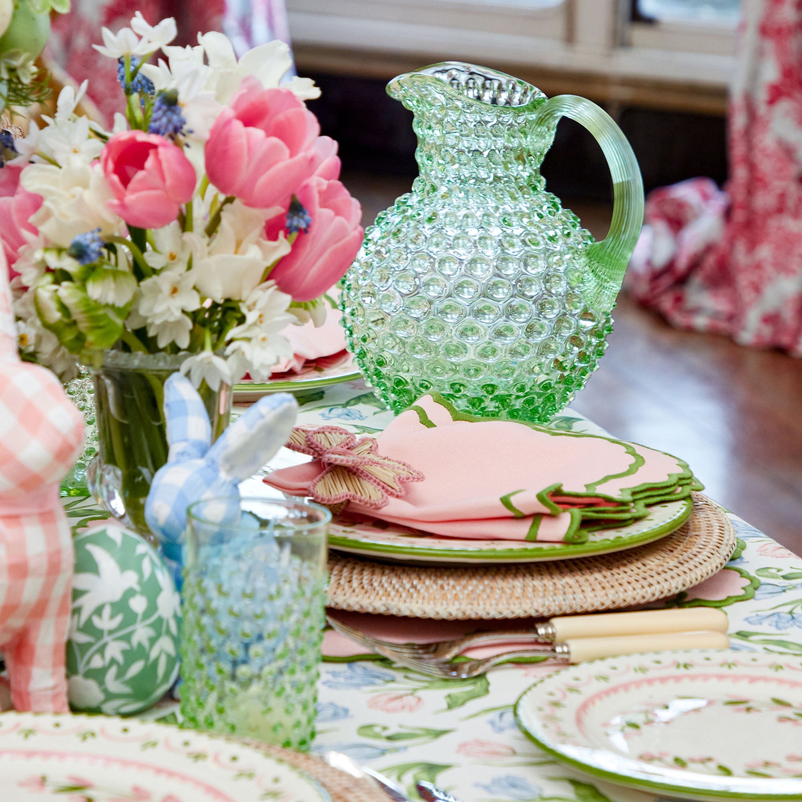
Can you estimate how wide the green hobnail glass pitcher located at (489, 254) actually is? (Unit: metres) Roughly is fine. 0.19 metres
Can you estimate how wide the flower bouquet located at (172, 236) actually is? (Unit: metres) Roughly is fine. 0.25 metres
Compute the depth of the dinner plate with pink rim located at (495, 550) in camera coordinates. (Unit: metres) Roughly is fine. 0.98 metres
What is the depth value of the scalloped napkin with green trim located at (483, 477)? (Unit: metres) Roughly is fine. 1.08 metres
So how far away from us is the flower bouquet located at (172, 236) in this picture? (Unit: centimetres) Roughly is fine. 91 centimetres
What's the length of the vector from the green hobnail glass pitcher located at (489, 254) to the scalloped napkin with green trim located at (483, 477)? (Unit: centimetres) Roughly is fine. 22 centimetres
